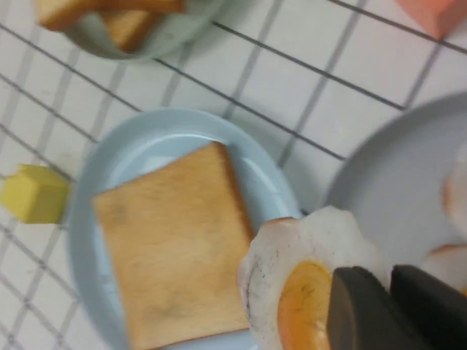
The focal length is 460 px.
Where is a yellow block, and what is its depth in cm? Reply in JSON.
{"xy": [33, 196], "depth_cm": 35.0}
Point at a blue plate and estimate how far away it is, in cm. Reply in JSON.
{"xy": [161, 134], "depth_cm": 31.2}
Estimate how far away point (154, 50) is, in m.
0.312
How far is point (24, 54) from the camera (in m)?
0.382
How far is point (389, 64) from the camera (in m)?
0.251
